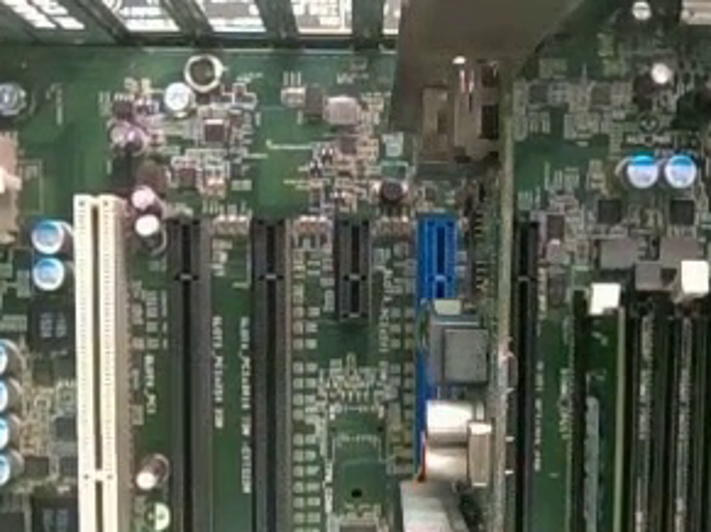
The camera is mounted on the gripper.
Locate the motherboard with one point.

228,118

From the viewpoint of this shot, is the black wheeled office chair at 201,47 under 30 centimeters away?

not found

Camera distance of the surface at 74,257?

23.4 centimeters

